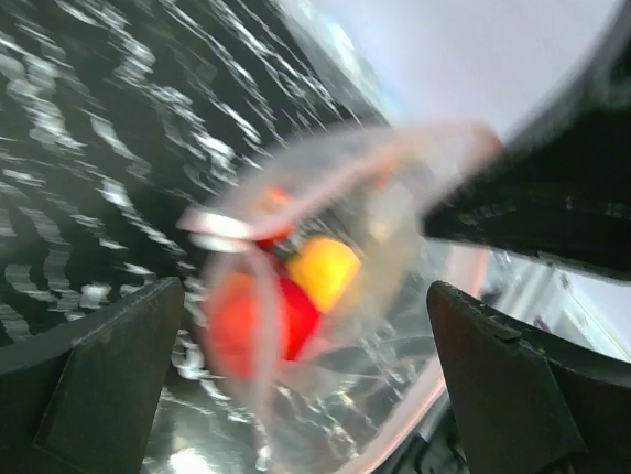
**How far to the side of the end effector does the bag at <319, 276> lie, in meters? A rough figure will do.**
Roughly 0.01 m right.

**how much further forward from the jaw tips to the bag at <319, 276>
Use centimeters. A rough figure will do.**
16 cm along the approach axis.

